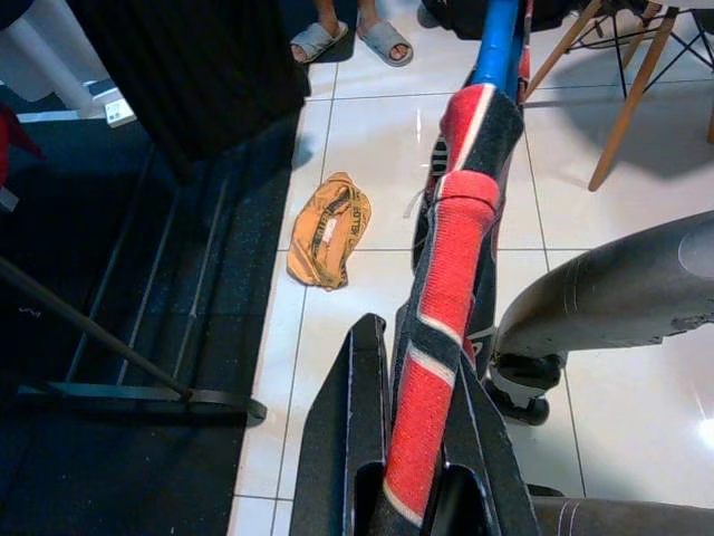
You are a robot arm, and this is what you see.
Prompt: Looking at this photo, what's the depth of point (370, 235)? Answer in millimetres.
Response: around 1097mm

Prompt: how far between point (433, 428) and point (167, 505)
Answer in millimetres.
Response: around 969mm

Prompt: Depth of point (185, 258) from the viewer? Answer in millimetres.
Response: around 1092mm

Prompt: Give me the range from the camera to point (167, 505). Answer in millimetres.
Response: around 852mm

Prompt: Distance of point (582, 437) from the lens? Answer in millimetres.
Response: around 833mm

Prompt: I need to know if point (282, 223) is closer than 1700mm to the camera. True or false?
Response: true

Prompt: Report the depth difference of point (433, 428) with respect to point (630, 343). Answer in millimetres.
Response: around -341mm

